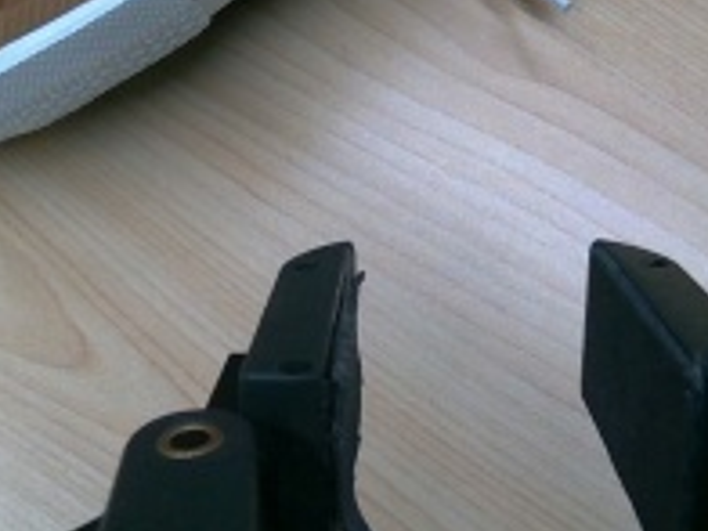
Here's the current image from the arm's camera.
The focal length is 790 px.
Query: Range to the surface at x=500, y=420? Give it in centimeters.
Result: roughly 17.8 centimetres
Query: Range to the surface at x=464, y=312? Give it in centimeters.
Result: roughly 18.6 centimetres
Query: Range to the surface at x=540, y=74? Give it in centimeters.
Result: roughly 20.7 centimetres
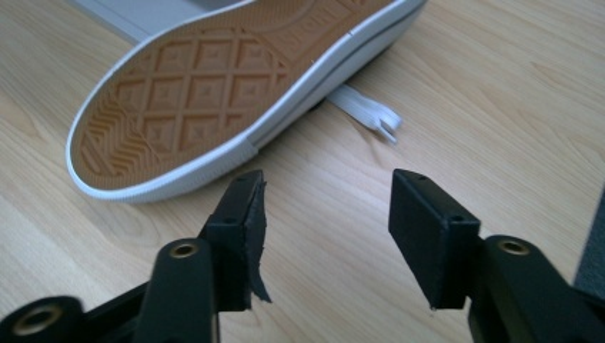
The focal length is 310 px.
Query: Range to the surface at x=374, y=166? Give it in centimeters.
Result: roughly 21.2 centimetres
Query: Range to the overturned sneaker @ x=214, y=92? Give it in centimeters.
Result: roughly 16.3 centimetres
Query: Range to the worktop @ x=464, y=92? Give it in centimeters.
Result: roughly 24.1 centimetres
